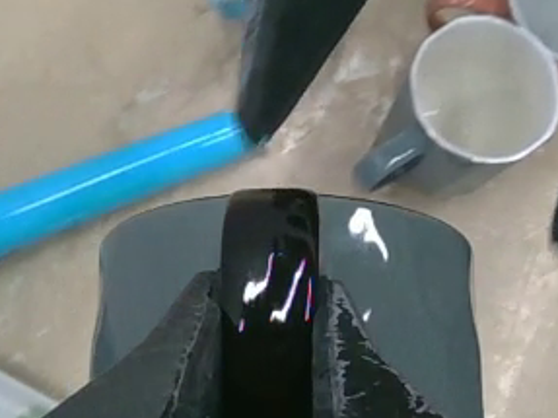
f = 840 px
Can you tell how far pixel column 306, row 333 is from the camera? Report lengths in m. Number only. 0.122
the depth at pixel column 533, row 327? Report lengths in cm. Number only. 51.4
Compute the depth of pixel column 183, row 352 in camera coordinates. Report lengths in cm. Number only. 10.6
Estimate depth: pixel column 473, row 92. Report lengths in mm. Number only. 447
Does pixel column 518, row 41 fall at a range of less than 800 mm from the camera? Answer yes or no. Yes
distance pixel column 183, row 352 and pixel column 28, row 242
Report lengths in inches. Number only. 15.3
